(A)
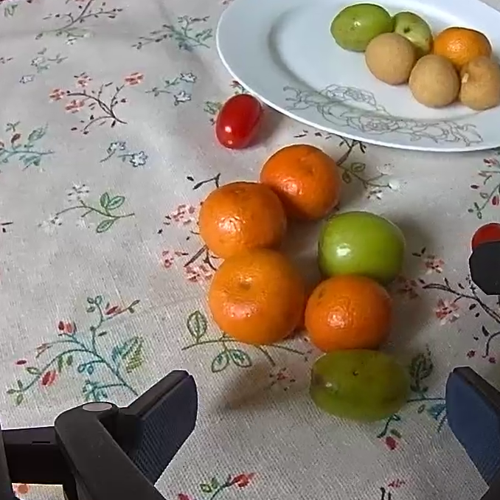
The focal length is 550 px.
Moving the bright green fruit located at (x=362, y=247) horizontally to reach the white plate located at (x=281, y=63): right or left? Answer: left
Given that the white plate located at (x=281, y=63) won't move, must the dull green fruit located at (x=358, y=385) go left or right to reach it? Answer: left
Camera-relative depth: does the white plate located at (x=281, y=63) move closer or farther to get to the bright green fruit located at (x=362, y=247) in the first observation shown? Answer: closer
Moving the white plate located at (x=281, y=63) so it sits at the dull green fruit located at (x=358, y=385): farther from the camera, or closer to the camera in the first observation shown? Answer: closer
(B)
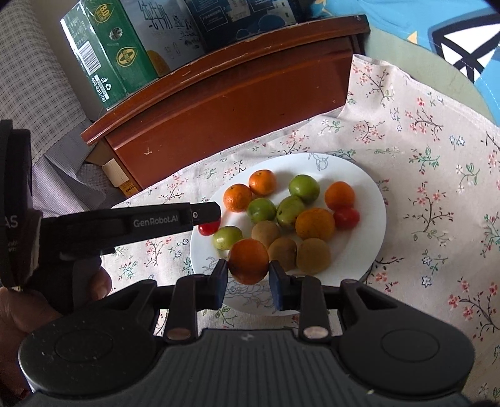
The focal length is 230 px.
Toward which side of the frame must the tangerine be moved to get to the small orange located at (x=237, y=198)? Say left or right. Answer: left
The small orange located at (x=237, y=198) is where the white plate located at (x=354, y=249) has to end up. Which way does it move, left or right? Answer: left
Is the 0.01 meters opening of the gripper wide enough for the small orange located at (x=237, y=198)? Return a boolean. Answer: False
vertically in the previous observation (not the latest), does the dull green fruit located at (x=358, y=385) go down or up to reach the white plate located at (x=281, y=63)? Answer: up
